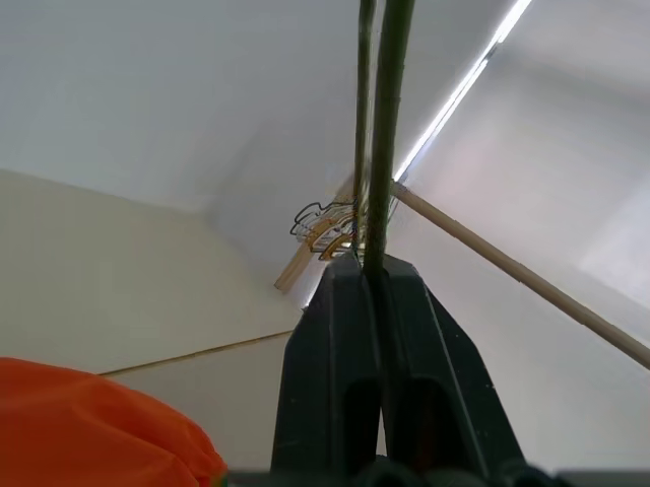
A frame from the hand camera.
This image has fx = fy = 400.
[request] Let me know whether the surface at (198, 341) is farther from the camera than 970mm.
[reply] nope
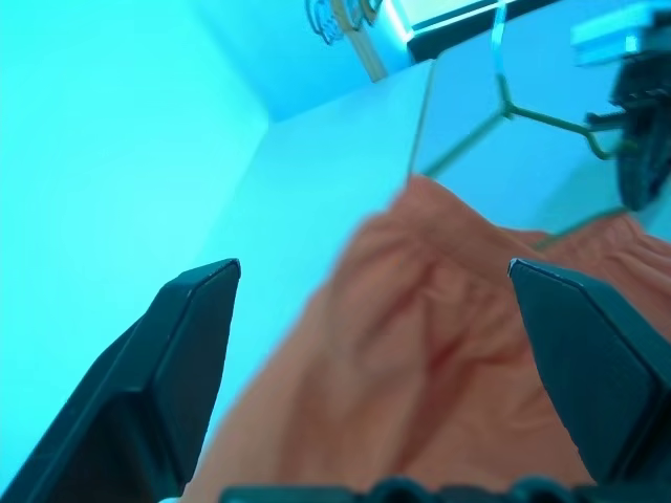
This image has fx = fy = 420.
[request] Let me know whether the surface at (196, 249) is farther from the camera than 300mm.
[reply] yep
